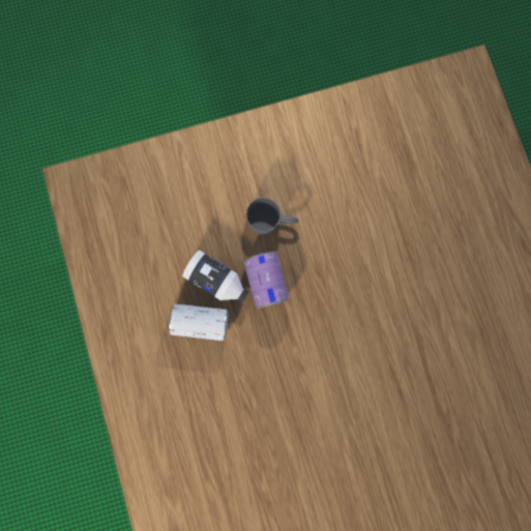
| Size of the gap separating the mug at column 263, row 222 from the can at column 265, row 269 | 45 mm |
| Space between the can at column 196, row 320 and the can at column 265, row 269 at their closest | 59 mm |
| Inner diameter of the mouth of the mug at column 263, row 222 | 72 mm |
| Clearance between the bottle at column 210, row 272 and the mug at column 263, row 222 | 99 mm |
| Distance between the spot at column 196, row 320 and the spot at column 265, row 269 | 180 mm |
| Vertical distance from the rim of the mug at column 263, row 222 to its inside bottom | 59 mm |
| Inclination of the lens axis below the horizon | 84 deg |
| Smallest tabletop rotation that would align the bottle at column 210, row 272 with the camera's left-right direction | 32 deg |
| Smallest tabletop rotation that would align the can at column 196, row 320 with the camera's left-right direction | 6 deg |
